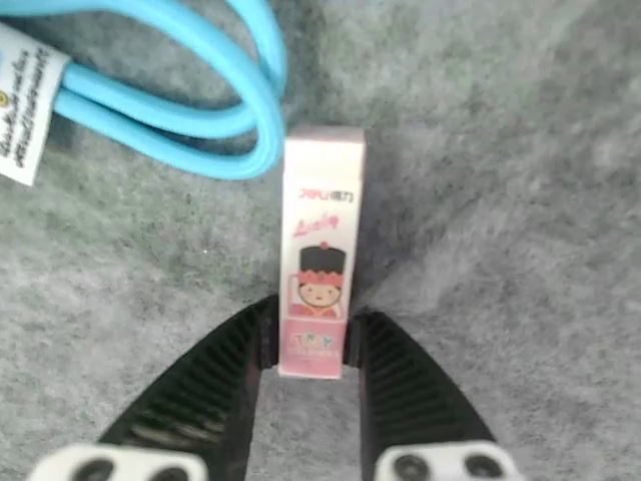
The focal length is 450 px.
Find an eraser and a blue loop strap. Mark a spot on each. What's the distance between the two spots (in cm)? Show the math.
Eraser: at (324, 155), depth ≈ 8.7 cm
Blue loop strap: at (123, 112), depth ≈ 9.8 cm
Gap in the image plane ≈ 4.5 cm
Depth gap = 9.8 - 8.7 = 1.1 cm
Straight-line distance = sqrt(gap in the image plane^2 + depth gap^2) = sqrt(4.5^2 + 1.1^2) = 4.6 cm
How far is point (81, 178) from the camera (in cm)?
10.7
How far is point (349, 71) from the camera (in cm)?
9.4
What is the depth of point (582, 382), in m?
0.13
